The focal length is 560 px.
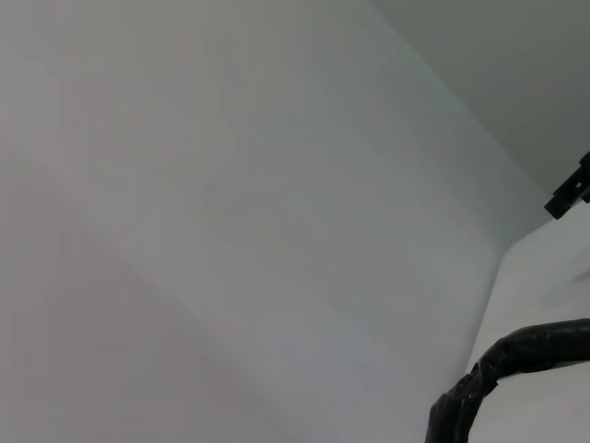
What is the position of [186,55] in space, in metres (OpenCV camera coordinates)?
(-0.102, -0.168, 0.564)

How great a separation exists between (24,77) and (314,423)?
1.183ft

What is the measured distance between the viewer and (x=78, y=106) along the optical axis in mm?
465

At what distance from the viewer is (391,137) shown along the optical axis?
0.71 metres

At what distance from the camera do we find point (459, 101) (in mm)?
813

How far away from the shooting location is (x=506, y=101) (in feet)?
2.58

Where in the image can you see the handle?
[502, 361]

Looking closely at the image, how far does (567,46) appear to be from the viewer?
0.72 meters

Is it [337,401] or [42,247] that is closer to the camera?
[42,247]

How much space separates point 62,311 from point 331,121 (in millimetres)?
385

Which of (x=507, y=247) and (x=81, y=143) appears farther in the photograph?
(x=507, y=247)

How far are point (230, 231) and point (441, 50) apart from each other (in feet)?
1.51

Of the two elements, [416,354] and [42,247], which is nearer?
[42,247]

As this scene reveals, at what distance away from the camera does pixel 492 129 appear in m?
0.82

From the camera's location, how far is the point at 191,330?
0.43 m

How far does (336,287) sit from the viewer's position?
545 millimetres

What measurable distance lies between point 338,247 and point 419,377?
0.15 meters

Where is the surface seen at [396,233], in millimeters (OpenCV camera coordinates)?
(122, 10, 637)
